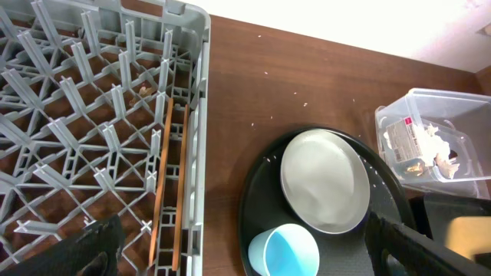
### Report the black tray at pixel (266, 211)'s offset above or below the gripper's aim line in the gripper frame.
Down by 21.2 cm

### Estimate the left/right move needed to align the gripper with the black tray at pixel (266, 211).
Right by 3.3 cm

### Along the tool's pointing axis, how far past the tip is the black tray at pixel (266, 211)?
24.0 cm

